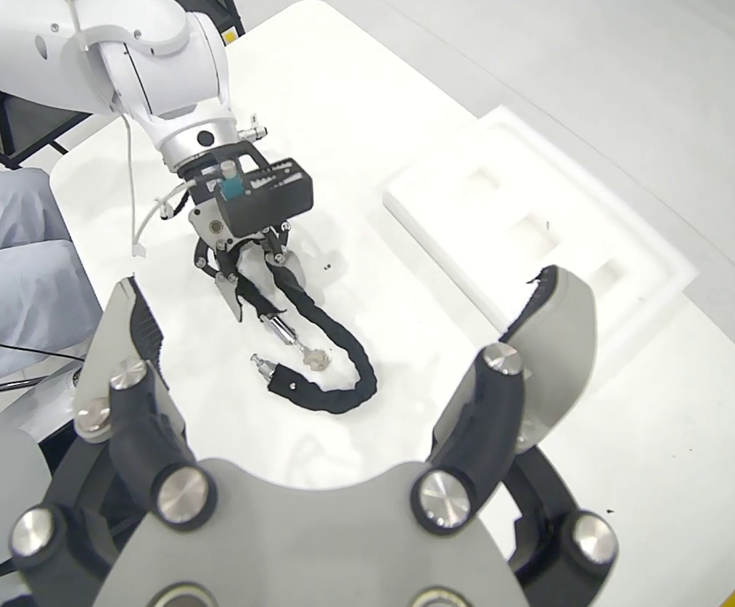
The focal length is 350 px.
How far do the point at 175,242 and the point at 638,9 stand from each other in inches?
77.36

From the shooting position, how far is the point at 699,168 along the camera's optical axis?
1.110m

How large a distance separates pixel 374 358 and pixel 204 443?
22.6 cm

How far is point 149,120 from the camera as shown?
0.258 meters

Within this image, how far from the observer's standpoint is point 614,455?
401 millimetres

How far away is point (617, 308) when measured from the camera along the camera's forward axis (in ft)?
1.319

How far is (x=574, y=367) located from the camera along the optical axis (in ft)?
0.279

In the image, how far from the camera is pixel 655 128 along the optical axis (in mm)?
1149

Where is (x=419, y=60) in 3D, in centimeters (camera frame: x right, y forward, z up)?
(20.7, 125.3, 93.8)

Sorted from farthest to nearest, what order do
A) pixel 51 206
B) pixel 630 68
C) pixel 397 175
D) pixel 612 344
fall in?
pixel 630 68 → pixel 51 206 → pixel 397 175 → pixel 612 344

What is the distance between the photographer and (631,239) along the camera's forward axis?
41.4 cm

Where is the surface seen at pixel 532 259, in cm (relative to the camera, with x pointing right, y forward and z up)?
(19.2, 42.0, 5.1)

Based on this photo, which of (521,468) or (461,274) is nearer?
(521,468)

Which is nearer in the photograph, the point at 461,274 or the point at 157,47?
the point at 157,47

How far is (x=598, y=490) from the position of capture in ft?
1.293

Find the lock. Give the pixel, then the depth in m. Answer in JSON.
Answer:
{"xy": [321, 354], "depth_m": 0.429}

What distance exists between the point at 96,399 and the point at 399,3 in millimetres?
1818

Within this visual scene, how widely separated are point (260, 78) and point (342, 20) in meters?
0.185
